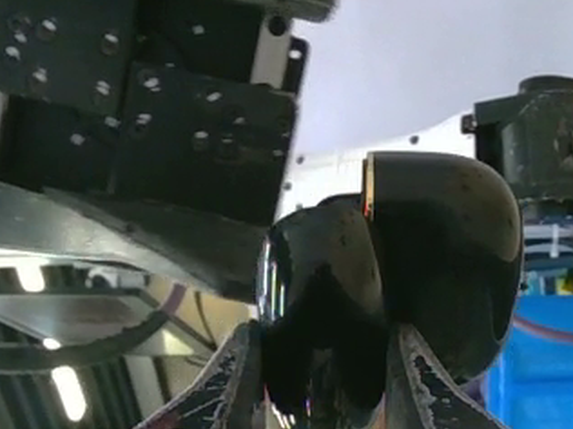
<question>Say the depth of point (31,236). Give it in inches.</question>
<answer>Around 8.4 inches.</answer>
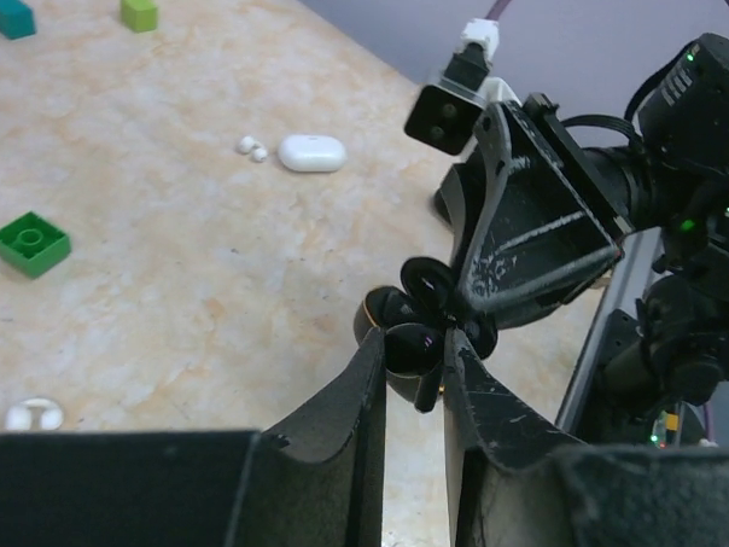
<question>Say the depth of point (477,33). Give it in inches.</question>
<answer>Around 11.9 inches.</answer>
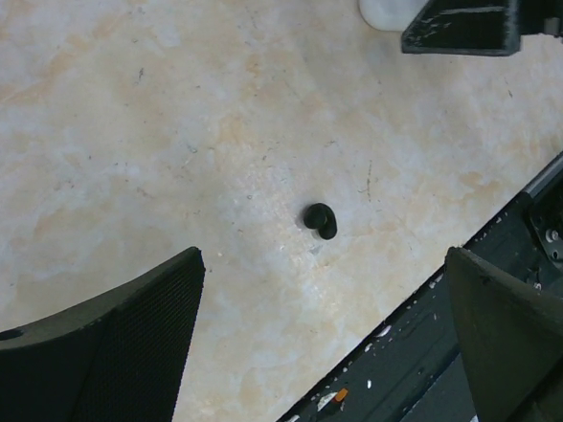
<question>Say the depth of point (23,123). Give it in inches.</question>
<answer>Around 9.1 inches.</answer>
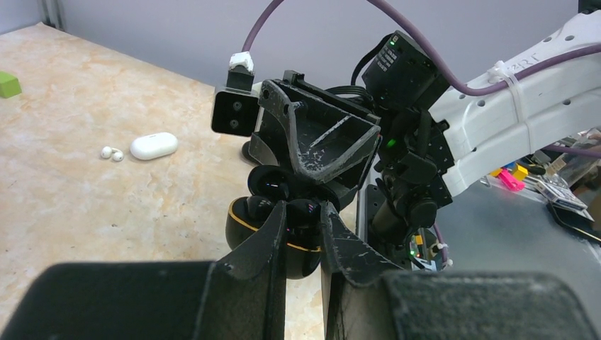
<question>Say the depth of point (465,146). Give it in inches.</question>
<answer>Around 13.1 inches.</answer>
